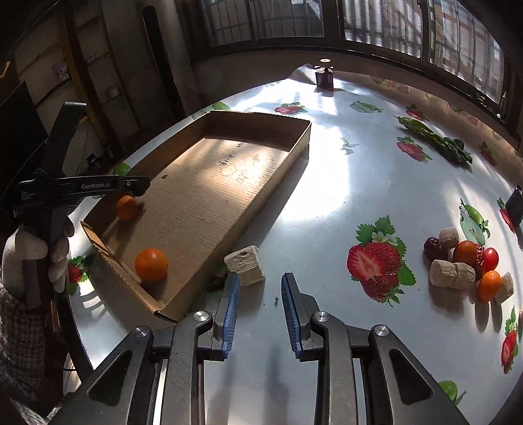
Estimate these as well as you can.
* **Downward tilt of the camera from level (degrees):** 49°
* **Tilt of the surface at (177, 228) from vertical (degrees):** 89°
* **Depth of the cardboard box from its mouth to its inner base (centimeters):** 3 centimeters
